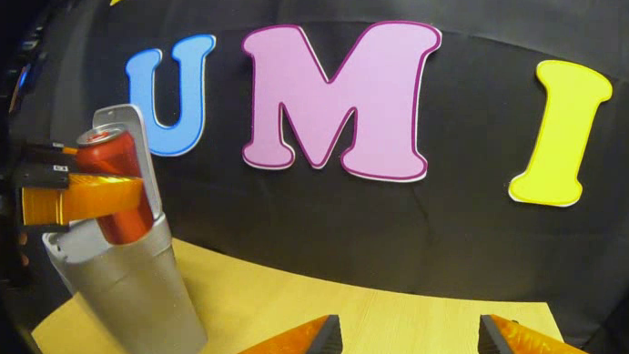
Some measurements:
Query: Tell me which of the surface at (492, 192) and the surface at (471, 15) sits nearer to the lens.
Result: The surface at (471, 15)
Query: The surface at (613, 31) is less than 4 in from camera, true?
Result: Nope
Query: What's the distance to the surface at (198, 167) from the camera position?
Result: Approx. 25.8 in
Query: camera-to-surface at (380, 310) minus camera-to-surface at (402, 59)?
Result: Approx. 6.8 in
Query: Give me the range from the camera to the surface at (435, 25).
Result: Approx. 14.7 in
